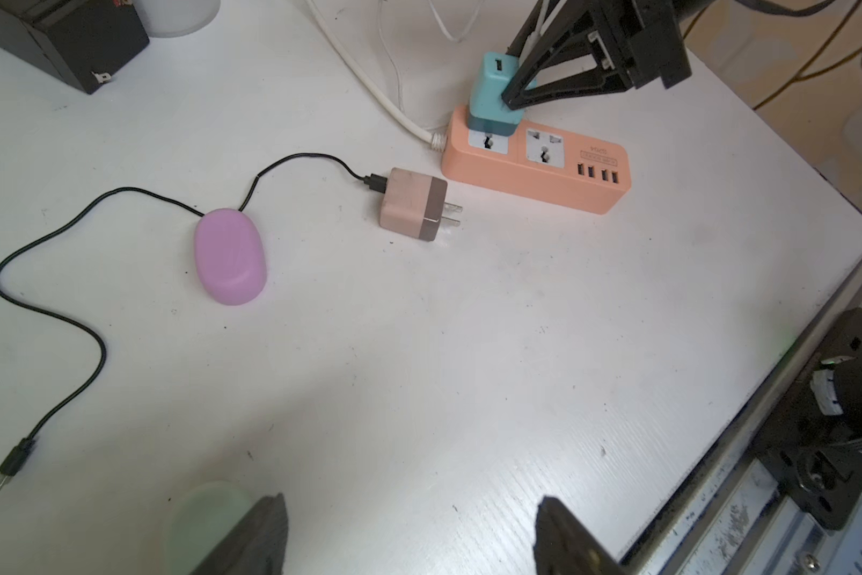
Query: Which is in closer range of the fingertips, the connector at (20, 452) or the orange power strip at (546, 163)?
(A) the orange power strip
(B) the connector
Result: B
Query: how far do my fingers have to go to hit the teal charger at (492, 119), each way
(A) 64mm to the left, 87mm down, 250mm forward
(B) 64mm to the right, 87mm up, 250mm forward
(C) 64mm to the left, 87mm up, 250mm forward
(D) 64mm to the right, 87mm down, 250mm forward
Result: B
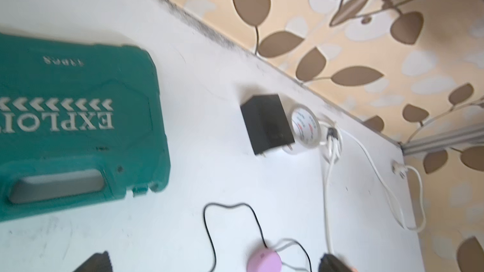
Query: how far do my fingers have to go to hit the green tool case at (26, 113), each way
(A) 197mm to the right, 12mm up, 153mm forward
(B) 197mm to the left, 12mm up, 153mm forward
Result: B
